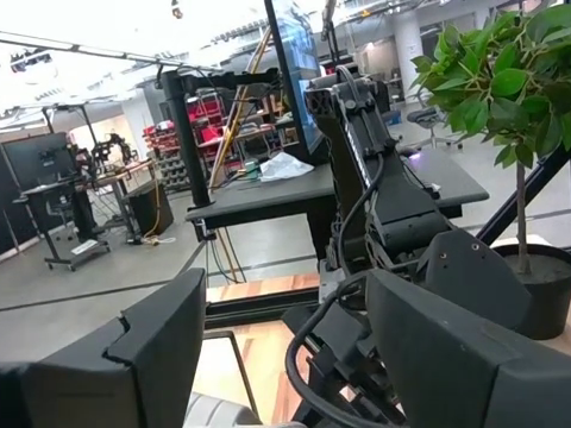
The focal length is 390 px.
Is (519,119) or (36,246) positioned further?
(36,246)

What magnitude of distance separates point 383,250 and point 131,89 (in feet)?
17.136

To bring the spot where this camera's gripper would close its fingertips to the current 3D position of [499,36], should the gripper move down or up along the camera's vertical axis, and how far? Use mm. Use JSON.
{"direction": "up", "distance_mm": 223}

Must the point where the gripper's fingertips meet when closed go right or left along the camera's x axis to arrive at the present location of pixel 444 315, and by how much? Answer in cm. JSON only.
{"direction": "right", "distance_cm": 3.0}

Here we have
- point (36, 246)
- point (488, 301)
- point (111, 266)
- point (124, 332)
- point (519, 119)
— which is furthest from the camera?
point (36, 246)

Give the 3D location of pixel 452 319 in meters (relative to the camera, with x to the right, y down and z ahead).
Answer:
(0.032, 0.020, 0.076)

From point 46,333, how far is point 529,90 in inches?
130.03

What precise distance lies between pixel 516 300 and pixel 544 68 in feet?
0.971

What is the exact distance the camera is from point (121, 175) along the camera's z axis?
4.571 meters

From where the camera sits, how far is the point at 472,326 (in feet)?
0.240

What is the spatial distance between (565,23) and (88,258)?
15.508ft

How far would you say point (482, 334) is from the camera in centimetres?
7.0

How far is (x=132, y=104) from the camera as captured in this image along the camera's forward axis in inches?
192.22

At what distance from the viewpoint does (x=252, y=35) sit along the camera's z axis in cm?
462.5

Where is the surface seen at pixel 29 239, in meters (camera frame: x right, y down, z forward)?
(-3.308, 0.329, 4.668)

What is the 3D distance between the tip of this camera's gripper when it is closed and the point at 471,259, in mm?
221

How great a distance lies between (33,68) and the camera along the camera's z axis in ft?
14.420

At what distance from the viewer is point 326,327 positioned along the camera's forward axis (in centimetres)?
31.5

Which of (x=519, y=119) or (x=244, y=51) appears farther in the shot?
(x=244, y=51)

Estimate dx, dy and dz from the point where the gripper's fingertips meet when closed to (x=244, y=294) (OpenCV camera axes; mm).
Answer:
(-92, 156, 732)

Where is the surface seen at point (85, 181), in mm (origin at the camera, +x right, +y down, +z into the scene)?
(-2342, -383, 4299)

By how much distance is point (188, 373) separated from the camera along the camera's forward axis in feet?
0.281

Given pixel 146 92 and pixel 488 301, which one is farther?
pixel 146 92

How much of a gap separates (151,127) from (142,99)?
391 mm

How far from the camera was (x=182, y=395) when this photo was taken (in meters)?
0.081

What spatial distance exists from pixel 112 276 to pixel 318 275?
3.305 metres

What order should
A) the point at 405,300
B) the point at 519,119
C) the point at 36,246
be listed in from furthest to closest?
the point at 36,246
the point at 519,119
the point at 405,300
